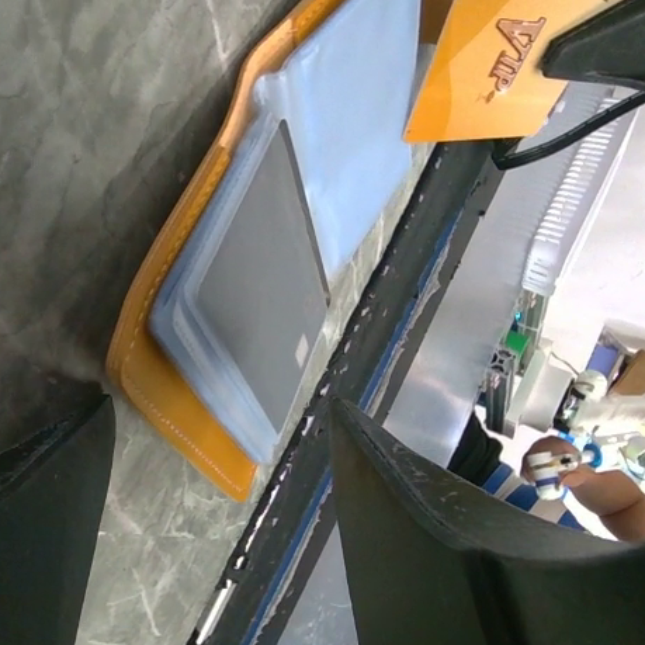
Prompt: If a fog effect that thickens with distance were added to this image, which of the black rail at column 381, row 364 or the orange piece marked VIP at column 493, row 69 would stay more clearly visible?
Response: the orange piece marked VIP

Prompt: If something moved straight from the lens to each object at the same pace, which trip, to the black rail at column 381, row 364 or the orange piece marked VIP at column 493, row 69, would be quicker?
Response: the orange piece marked VIP

